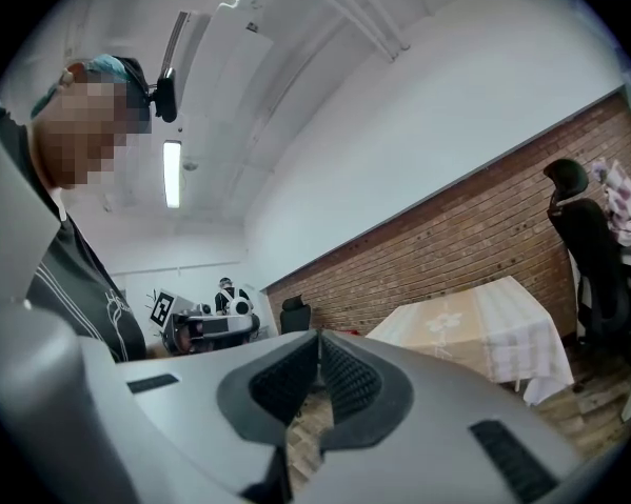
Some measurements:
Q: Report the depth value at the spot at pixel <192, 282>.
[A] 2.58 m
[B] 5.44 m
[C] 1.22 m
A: [A]
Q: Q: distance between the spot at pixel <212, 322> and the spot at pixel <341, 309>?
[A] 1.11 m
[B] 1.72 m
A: [B]
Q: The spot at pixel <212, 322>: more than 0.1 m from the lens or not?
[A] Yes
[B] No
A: [A]
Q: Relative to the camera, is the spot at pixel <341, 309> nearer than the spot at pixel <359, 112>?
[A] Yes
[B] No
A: [B]
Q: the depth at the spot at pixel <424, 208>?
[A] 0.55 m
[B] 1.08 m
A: [B]
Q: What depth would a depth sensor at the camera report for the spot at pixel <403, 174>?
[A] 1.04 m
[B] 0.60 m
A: [A]
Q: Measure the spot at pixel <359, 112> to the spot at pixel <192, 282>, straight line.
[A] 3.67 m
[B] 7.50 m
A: [A]
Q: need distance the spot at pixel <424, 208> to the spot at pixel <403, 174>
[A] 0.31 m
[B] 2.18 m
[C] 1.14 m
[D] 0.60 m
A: [A]
